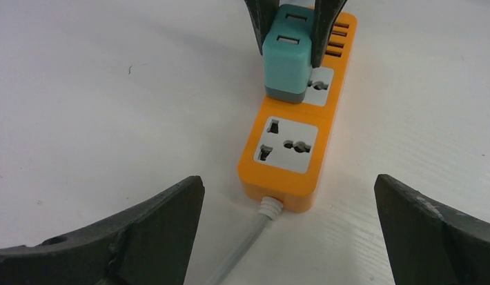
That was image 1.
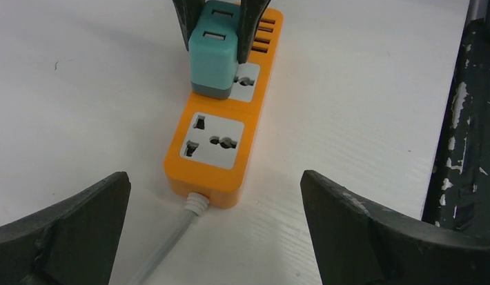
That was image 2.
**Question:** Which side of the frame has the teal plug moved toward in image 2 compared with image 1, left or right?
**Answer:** Left

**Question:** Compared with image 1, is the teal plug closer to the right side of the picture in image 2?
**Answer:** No

